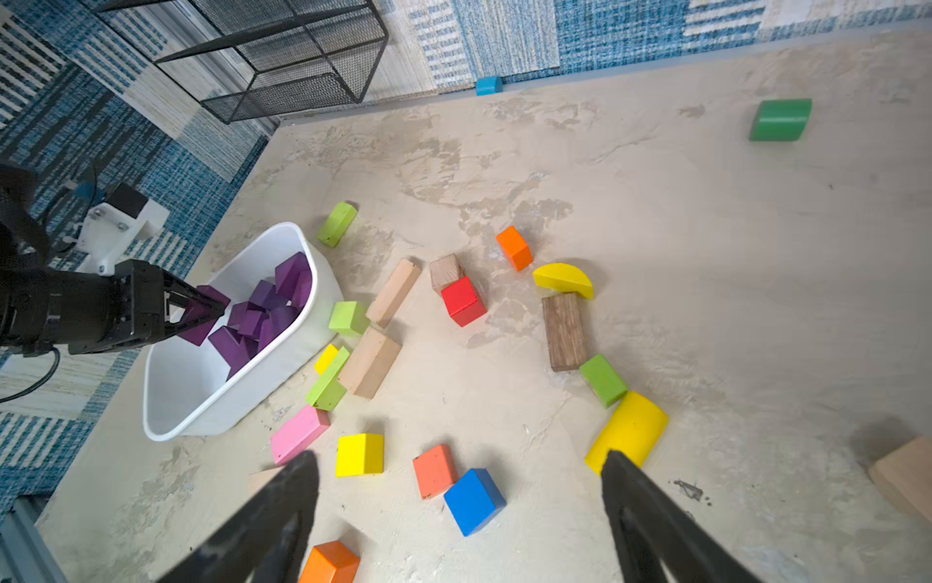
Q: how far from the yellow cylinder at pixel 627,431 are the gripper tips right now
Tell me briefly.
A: 0.171 metres.
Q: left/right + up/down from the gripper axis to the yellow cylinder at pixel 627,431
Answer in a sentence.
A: It's 0.110 metres right and 0.089 metres down in the gripper's frame.
